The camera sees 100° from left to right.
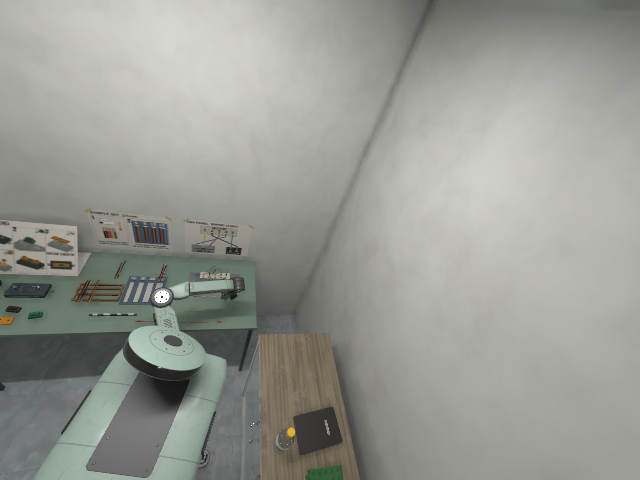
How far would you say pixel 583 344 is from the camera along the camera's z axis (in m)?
0.597

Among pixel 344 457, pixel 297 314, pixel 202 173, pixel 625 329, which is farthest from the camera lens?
pixel 297 314

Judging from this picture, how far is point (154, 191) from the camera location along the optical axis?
1526mm

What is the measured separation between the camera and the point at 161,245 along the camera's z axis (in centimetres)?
179.8

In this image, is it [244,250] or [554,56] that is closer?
[554,56]

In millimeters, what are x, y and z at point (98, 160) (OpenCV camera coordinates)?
(-1123, -403, 1353)

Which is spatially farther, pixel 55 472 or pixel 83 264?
pixel 83 264

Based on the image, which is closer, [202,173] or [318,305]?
[202,173]

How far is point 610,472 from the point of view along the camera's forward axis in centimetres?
54.1

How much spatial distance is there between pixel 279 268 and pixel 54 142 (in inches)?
58.58

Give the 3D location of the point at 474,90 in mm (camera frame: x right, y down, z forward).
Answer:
(537, -519, 927)

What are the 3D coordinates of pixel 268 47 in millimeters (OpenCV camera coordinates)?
(-226, -844, 1170)

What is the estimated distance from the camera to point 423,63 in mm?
1193

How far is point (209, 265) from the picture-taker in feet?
6.299

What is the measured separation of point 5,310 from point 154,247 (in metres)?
0.718

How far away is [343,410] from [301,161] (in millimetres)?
1367

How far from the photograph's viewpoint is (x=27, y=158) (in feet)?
4.212

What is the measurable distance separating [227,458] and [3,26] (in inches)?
96.01

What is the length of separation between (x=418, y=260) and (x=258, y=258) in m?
1.306

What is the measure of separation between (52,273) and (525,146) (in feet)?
7.547

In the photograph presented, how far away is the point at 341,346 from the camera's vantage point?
1.708m

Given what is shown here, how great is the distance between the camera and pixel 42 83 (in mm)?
1105

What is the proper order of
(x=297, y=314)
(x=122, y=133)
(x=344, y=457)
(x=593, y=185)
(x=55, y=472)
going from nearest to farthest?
1. (x=593, y=185)
2. (x=55, y=472)
3. (x=344, y=457)
4. (x=122, y=133)
5. (x=297, y=314)
